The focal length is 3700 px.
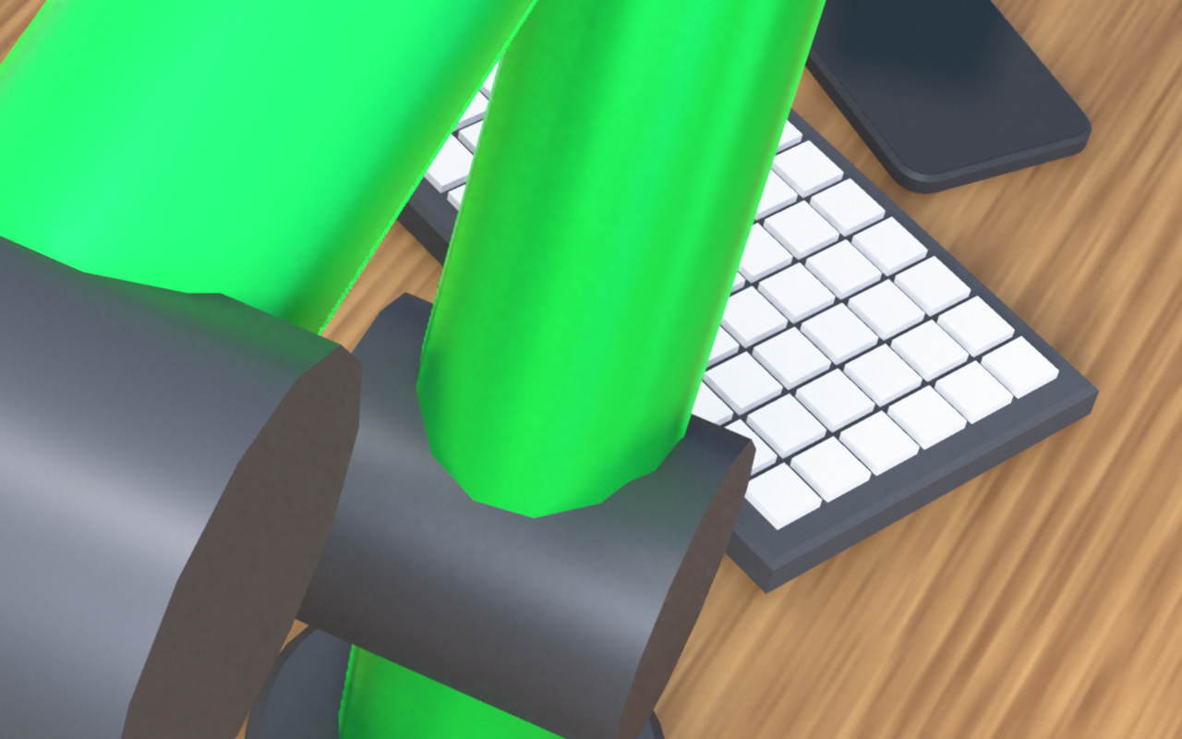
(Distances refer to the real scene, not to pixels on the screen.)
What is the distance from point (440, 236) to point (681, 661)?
0.16 meters

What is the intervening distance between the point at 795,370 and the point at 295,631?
6.71 inches

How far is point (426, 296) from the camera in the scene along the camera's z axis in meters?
1.08

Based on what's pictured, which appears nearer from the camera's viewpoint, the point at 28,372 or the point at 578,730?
the point at 28,372

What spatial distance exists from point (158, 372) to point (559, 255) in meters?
0.28

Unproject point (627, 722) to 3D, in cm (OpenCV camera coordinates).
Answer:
(0.8, 8.1, 84.5)

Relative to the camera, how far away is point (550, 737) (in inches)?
34.58

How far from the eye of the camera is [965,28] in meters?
1.19

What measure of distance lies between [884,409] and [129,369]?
0.57 meters

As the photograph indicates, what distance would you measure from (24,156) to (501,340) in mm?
278

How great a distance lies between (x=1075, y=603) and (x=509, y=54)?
32.7cm

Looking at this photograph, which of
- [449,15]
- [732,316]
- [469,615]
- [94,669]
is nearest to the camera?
[94,669]

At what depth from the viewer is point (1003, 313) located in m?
1.09

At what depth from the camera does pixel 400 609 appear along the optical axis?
2.739ft

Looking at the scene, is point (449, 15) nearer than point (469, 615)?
Yes

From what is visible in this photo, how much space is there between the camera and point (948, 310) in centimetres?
109.0

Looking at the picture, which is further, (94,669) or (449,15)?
(449,15)

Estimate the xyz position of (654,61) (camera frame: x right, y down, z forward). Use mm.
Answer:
(13, -63, 755)

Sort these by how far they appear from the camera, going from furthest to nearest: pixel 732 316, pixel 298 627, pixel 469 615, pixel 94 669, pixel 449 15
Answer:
pixel 732 316, pixel 298 627, pixel 469 615, pixel 449 15, pixel 94 669

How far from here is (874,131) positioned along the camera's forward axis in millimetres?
1148

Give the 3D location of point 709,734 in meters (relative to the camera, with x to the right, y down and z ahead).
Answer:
(0.032, 0.097, 0.984)

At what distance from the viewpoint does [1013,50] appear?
118.5cm

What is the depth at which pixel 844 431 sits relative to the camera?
104.5 cm
